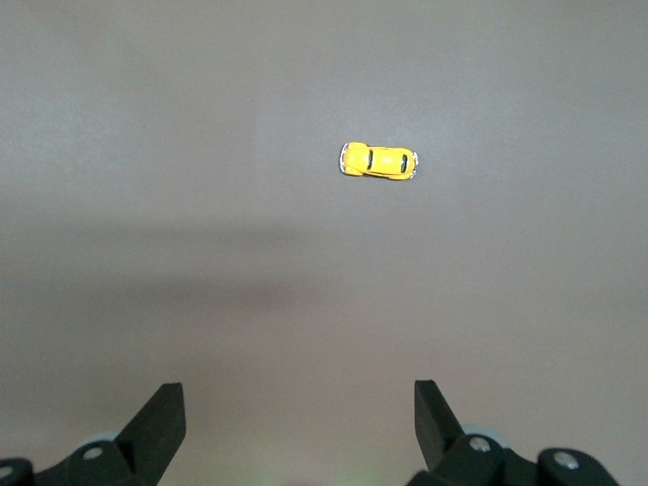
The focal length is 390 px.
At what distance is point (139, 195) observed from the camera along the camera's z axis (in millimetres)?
585

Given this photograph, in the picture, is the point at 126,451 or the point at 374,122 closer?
the point at 126,451

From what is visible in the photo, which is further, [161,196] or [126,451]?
[161,196]

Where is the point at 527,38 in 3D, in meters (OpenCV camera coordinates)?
(0.287, -0.295, 0.556)

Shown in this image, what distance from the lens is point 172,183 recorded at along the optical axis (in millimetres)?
582

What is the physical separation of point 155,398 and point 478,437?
0.11 metres

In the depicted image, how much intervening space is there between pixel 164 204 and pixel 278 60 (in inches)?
10.60

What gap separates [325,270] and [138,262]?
28.9 cm

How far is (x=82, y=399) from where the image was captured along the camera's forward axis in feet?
2.10

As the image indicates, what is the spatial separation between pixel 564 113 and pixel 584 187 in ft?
0.38

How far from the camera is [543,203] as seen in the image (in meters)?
0.59

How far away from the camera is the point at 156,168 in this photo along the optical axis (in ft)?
1.90

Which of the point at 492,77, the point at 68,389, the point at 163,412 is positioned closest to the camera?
the point at 163,412

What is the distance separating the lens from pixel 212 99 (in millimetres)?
563

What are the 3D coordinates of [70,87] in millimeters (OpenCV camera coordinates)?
(-372, -228, 564)

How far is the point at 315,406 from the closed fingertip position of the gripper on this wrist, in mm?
525

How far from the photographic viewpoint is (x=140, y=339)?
0.62 m

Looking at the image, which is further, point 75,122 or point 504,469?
point 75,122

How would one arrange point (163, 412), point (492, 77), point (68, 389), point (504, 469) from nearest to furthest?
1. point (504, 469)
2. point (163, 412)
3. point (492, 77)
4. point (68, 389)

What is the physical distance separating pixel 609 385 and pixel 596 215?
0.942 ft

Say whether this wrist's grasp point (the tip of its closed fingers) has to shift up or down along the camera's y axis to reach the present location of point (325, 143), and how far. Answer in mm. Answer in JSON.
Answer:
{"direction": "up", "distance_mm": 208}

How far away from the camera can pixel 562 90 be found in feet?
1.86

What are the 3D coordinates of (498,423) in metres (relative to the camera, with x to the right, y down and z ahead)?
(0.289, 0.301, 0.652)

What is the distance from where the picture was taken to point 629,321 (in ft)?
2.05

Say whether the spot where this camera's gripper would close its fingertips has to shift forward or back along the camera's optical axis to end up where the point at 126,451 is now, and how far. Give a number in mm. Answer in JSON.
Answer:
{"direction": "back", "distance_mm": 50}

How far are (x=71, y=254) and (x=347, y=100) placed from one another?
1.577 ft

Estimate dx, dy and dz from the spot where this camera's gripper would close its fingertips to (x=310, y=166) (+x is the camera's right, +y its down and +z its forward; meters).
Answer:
(-0.013, -0.175, 0.415)
